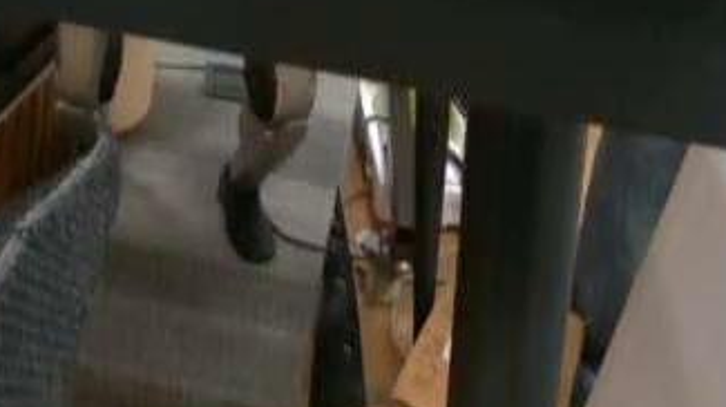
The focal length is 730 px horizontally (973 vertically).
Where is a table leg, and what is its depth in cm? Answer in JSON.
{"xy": [523, 159], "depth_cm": 26.6}
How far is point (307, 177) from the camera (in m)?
1.461
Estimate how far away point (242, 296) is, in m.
1.165
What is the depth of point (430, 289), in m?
1.073
